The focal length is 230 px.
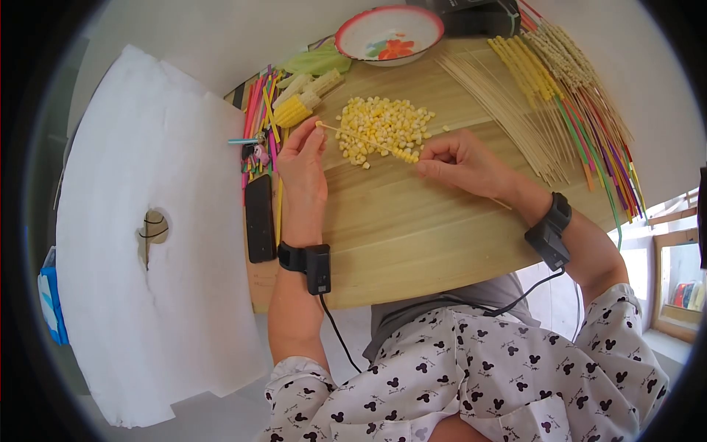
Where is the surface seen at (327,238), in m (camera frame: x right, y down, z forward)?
(-0.072, 0.032, 0.365)

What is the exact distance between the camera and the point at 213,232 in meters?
0.347

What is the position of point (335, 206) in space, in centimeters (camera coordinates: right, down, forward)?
(-5.8, -2.0, 36.6)

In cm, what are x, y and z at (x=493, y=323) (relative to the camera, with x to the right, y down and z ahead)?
(17.0, 14.7, 25.8)

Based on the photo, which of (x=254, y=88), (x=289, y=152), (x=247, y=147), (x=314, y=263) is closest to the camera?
(x=314, y=263)

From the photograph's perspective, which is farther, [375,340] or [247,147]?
[375,340]

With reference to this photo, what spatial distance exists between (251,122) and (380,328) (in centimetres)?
55.3

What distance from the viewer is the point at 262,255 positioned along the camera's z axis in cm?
37.7

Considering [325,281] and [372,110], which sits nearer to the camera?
[325,281]

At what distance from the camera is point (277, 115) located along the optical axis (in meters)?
0.371

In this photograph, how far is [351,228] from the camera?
1.154ft

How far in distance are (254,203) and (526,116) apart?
0.517 metres

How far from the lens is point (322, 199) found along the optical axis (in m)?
0.310

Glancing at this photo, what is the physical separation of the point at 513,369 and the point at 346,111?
459 millimetres

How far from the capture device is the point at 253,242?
0.387 metres

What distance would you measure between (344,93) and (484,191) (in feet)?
1.043

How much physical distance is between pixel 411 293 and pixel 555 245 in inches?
8.20

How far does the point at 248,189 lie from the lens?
0.411 metres

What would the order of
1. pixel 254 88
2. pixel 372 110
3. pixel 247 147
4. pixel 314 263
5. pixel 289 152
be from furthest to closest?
pixel 254 88 → pixel 247 147 → pixel 372 110 → pixel 289 152 → pixel 314 263

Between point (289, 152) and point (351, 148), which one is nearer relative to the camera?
point (289, 152)

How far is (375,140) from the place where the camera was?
1.119 feet

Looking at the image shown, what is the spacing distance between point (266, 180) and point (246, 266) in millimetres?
173

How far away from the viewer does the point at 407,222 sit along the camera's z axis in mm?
326
